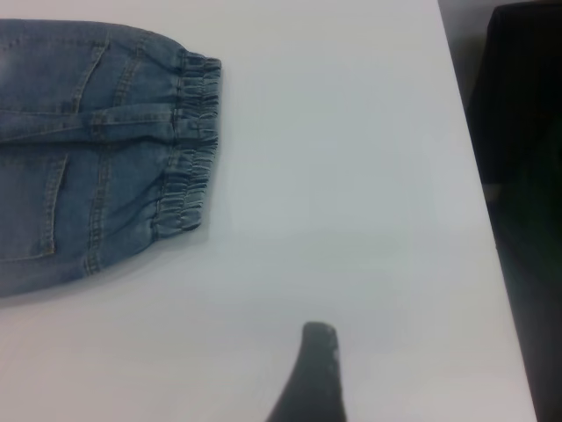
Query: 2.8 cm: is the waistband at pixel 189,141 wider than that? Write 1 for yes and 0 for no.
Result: 1
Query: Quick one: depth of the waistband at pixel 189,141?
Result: About 51.3 cm from the camera.
